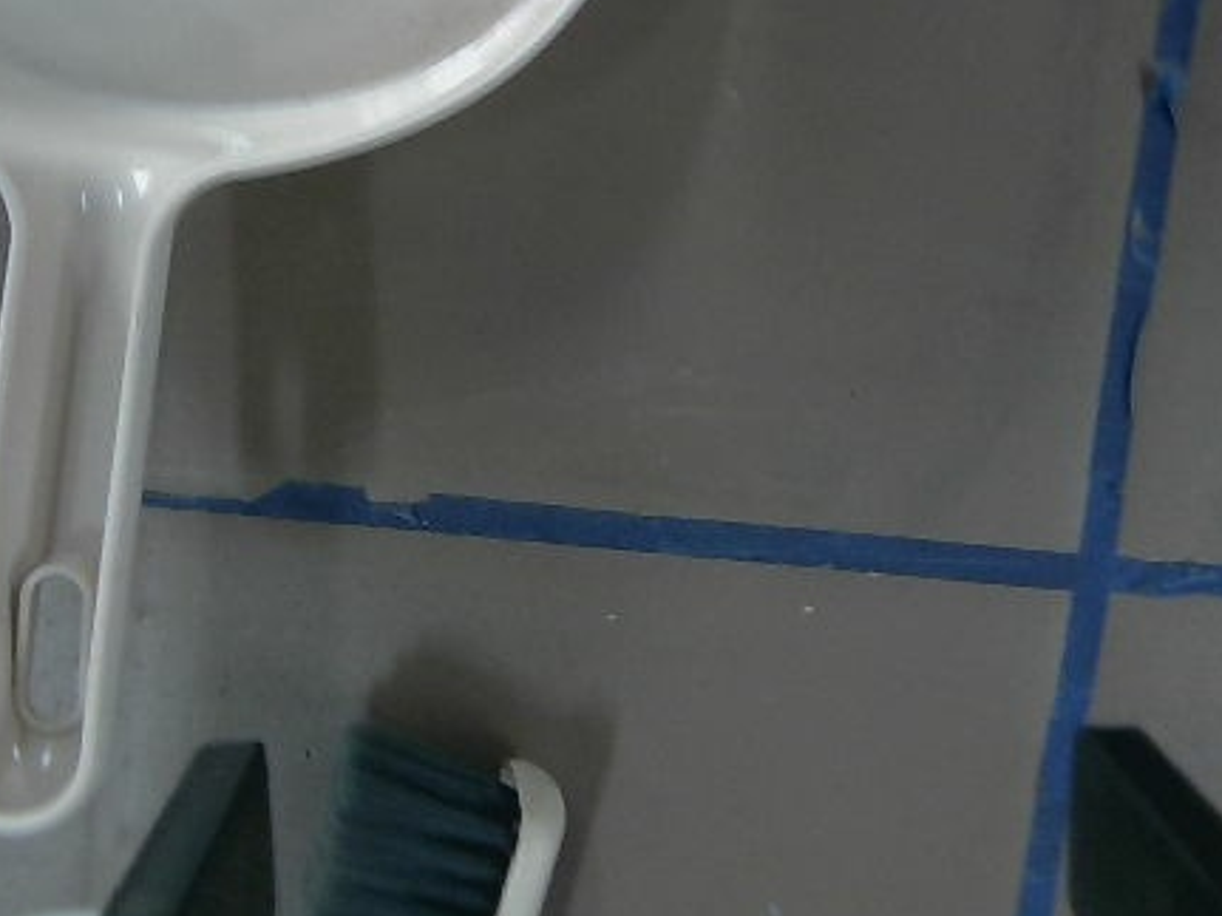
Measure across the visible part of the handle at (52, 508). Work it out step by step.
Physical size ≈ 12.9 cm
Edges: (15, 831), (91, 181)
Size in the image = √((91 − 15)² + (831 − 181)²) = 654 px
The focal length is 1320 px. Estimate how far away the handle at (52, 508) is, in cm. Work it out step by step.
Depth = focal length × physical size ÷ size in the image = 1320 × 12.9 ÷ 654 = 26.0 cm
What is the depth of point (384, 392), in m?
0.34
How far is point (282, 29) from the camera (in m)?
0.32
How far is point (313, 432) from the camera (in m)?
0.34
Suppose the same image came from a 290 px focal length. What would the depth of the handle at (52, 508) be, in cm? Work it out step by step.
Depth = focal length × physical size ÷ size in the image = 290 × 12.9 ÷ 654 = 5.7 cm
